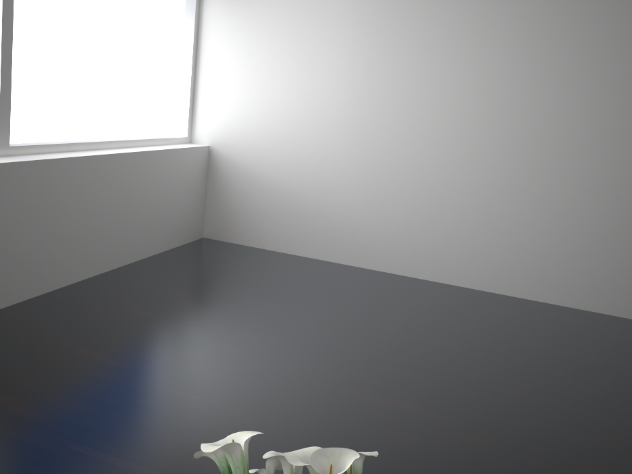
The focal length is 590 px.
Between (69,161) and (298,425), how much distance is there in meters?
2.33

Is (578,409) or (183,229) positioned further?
(183,229)

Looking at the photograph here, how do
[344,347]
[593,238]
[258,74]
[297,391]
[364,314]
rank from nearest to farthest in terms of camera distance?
[297,391] → [344,347] → [364,314] → [593,238] → [258,74]

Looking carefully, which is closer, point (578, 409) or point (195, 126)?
point (578, 409)

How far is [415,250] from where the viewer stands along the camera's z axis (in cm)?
493

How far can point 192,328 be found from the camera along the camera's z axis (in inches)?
140

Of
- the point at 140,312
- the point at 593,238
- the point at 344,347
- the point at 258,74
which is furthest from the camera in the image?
the point at 258,74

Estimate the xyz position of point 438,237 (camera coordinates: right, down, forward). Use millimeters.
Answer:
(995, 0, 4844)

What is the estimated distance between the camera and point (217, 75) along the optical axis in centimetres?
528

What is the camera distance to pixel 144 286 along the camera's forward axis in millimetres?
4186

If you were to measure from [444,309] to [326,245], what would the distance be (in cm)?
131

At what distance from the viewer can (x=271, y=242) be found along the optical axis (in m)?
5.40

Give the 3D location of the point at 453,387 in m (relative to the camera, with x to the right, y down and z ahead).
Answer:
(0.70, 0.76, 3.14)

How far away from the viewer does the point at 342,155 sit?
5.00 metres

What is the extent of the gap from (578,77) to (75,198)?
12.0ft

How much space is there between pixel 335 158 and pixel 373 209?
538 mm

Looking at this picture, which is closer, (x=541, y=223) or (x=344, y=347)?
(x=344, y=347)

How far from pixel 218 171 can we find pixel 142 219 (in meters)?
1.00

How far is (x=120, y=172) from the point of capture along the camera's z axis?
14.3 feet

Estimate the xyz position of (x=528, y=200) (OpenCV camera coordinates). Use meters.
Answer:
(1.63, -0.28, 4.54)

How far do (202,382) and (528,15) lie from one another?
343cm

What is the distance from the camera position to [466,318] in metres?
4.15

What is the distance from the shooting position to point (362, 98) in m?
4.85
